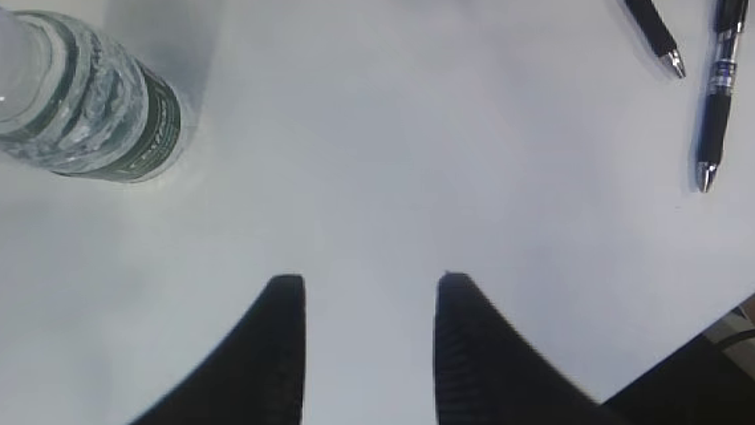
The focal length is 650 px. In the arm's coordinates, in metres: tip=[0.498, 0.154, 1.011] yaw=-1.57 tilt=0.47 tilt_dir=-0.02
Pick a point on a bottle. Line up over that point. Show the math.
Bottle: at (45, 85)
Spot straight below the gripper: (359, 251)
Offset right in the image ≈ -0.109 m
Offset up in the image ≈ 0.063 m
Image right, in the arm's axes = (cos(yaw), sin(yaw)) = (cos(-1.57), sin(-1.57)) = (0.001, -1.000)
Image up, in the arm's axes = (-sin(yaw), cos(yaw)) = (1.000, 0.001)
Move = offset right × image right + offset up × image up = -0.109 × (0.001, -1.000) + 0.063 × (1.000, 0.001) = (0.063, 0.109) m
New position = tip + move = (0.498, 0.154) + (0.063, 0.109) = (0.561, 0.263) m
Distance to move = √(0.063² + 0.109²) = 0.126 m
Lined up before the move (within 0.02 m)? 0.126 ≥ 0.02, so no
